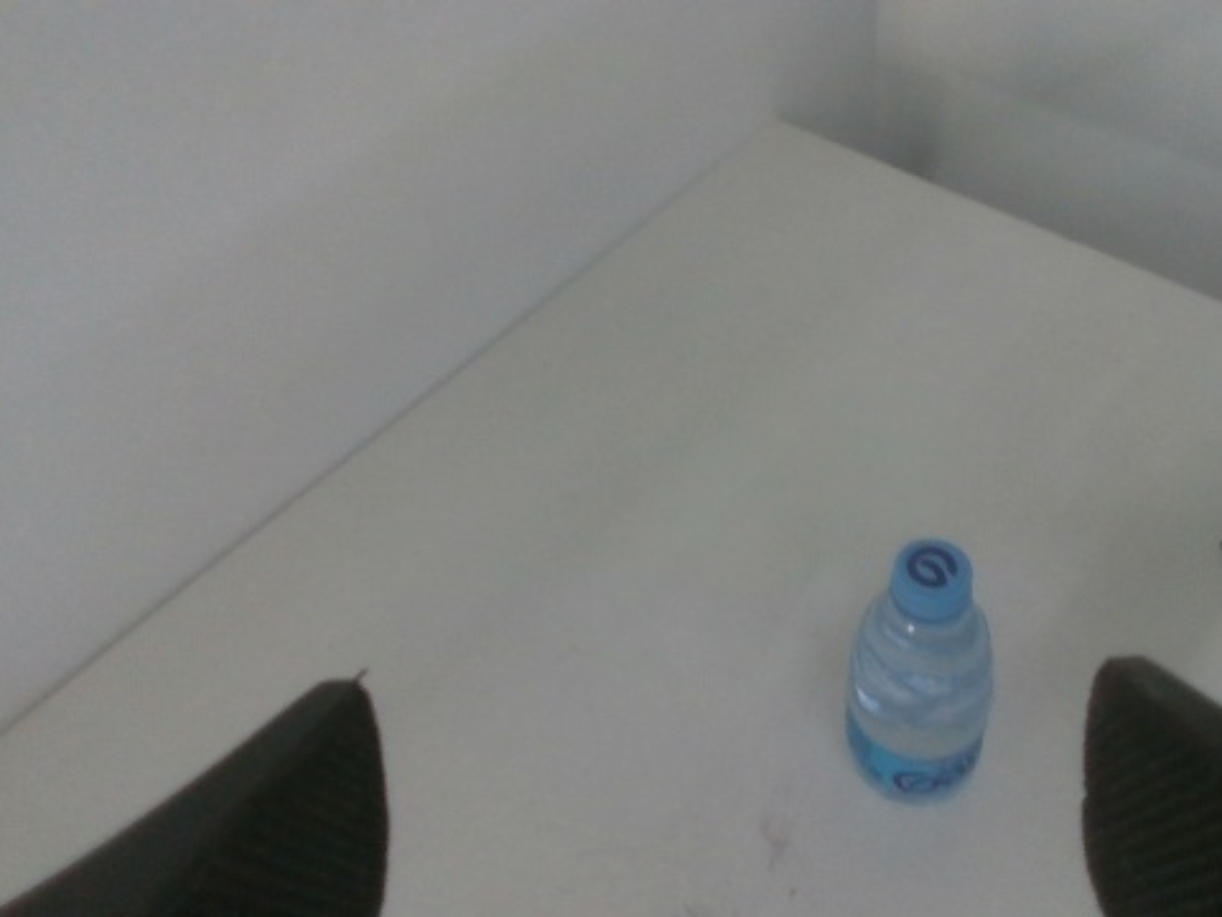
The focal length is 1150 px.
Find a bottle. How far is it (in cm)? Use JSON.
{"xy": [925, 666], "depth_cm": 48.6}
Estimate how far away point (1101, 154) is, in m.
0.94
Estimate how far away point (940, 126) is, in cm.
103.8
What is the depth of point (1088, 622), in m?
0.62
